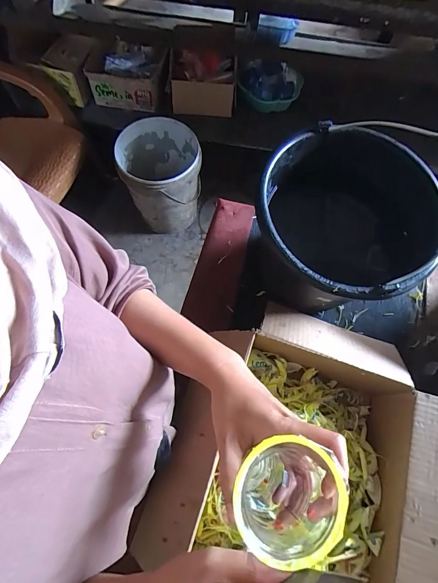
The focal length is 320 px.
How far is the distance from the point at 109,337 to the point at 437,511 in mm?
452

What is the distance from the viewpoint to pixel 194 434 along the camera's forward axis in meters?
0.463

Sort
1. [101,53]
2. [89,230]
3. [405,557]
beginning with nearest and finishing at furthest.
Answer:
1. [89,230]
2. [405,557]
3. [101,53]

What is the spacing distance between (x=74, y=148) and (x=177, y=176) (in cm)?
44.6

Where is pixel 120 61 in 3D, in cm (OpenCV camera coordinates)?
(-36.7, -86.2, 121.4)

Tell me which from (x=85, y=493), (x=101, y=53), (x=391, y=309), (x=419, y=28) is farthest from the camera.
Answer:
(x=101, y=53)

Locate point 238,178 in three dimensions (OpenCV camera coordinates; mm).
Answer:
(90, -517, 1482)

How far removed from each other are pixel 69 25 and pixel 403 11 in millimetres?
1014

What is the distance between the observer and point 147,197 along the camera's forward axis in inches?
47.82

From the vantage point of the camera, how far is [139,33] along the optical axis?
4.112 ft

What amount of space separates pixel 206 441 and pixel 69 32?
1.351 metres

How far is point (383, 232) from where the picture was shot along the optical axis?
644 mm

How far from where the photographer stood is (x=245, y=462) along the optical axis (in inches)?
8.27

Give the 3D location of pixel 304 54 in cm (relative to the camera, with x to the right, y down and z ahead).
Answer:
(26.6, -73.9, 101.2)

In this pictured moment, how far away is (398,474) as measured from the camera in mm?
511

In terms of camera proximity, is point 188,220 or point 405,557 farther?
point 188,220

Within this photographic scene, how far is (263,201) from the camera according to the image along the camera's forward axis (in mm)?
446

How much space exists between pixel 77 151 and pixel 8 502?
1.303 meters

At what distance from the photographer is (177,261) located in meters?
1.406

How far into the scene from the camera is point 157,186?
3.663 feet

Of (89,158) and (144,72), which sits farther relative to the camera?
(89,158)

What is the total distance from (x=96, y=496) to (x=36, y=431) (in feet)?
0.274
